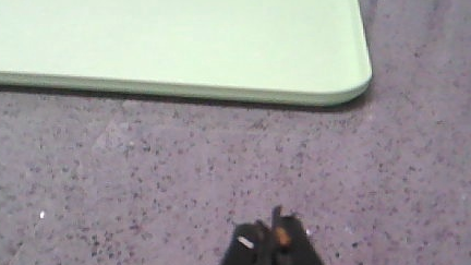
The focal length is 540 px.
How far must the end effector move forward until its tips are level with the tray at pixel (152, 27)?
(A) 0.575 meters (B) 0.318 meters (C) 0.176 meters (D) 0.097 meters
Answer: B
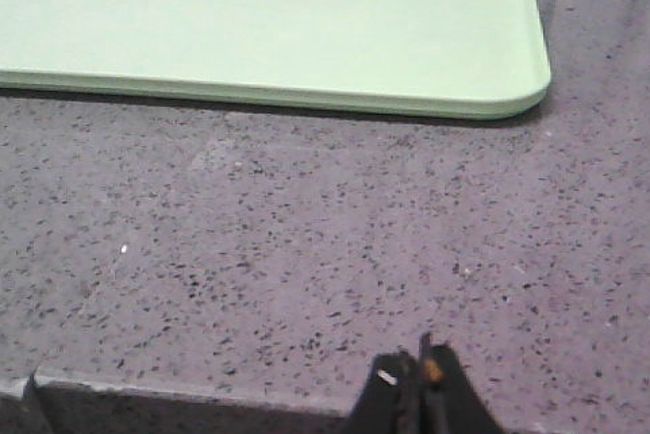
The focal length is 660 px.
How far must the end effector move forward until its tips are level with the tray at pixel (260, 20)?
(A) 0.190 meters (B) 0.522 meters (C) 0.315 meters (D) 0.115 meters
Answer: C
